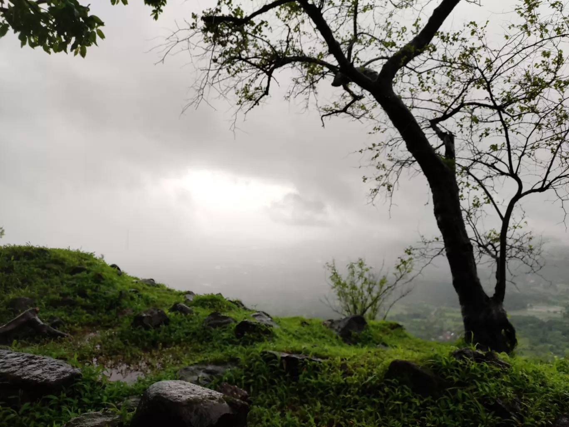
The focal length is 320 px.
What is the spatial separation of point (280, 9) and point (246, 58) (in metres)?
1.54

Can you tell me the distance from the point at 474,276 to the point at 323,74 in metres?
5.92

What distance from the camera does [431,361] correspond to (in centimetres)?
470

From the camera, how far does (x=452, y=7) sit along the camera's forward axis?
746 centimetres

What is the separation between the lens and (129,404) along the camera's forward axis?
412 cm

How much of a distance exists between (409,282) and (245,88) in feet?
30.6

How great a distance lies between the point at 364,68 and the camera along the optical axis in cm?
862

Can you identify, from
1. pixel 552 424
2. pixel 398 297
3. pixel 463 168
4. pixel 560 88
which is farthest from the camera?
pixel 398 297

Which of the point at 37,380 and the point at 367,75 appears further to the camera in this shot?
the point at 367,75

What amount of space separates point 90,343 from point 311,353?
176 inches

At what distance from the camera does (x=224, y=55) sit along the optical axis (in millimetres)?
7355

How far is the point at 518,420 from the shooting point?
3.74m

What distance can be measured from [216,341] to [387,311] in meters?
8.45

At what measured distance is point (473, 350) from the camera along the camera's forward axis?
15.9 ft

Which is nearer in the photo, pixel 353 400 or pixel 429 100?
pixel 353 400

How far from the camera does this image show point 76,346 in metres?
6.34

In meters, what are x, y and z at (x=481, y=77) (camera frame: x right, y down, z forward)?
(4.05, -2.79, 6.68)

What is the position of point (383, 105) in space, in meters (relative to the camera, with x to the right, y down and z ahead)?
(2.28, -2.47, 7.47)

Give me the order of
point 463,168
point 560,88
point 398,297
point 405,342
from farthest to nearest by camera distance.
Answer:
1. point 398,297
2. point 405,342
3. point 463,168
4. point 560,88

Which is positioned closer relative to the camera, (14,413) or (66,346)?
(14,413)

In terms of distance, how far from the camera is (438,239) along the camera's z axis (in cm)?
780

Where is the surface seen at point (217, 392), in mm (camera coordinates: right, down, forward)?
(-830, 2213, 4016)

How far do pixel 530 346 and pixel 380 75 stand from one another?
22.9 feet
